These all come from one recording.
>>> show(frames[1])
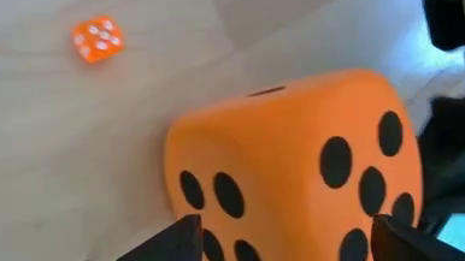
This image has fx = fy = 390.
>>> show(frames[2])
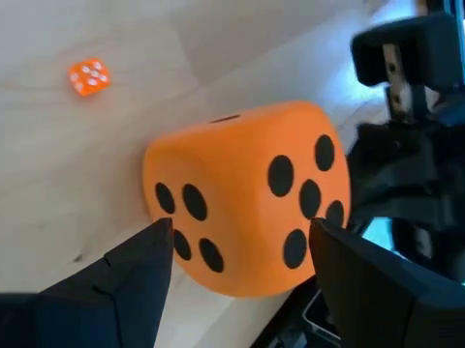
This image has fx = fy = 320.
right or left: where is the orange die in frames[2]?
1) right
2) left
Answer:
2
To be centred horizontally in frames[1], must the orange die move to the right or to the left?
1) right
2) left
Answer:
1
